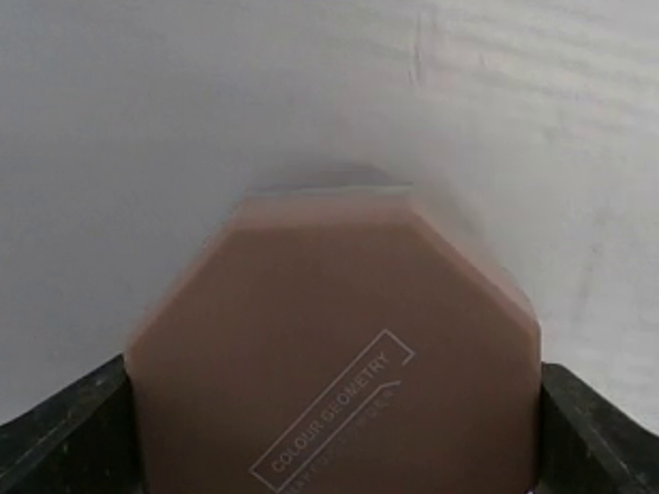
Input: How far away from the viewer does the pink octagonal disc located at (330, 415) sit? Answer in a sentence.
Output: The pink octagonal disc located at (330, 415) appears at a camera distance of 4.8 inches.
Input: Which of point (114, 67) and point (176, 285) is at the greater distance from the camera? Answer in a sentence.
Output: For point (114, 67) versus point (176, 285), the deeper object is point (114, 67).
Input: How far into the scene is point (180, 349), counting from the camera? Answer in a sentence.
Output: In this image, the depth of point (180, 349) is roughly 4.8 inches.
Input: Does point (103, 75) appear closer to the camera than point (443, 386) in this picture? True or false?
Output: false
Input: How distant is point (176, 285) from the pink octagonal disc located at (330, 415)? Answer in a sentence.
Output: The distance of the pink octagonal disc located at (330, 415) from point (176, 285) is about 1.2 inches.
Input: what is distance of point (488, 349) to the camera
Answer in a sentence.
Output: Point (488, 349) is at a depth of 4.7 inches.
